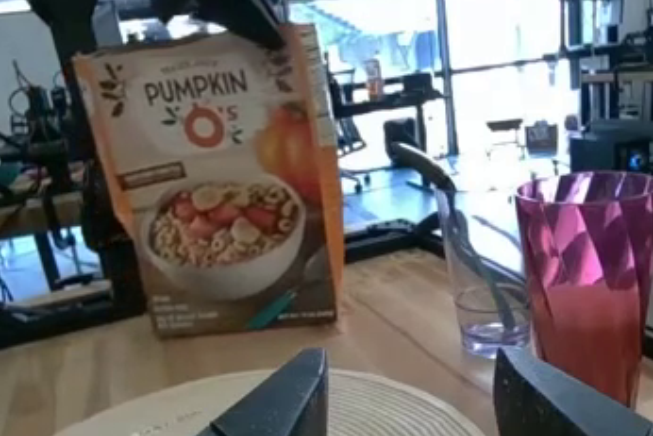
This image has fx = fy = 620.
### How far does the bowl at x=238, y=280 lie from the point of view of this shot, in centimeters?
About 62 centimeters

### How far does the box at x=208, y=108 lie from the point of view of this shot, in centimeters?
About 56 centimeters

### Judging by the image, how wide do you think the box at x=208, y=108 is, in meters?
About 0.22 meters

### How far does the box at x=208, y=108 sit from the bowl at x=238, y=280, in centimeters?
About 17 centimeters

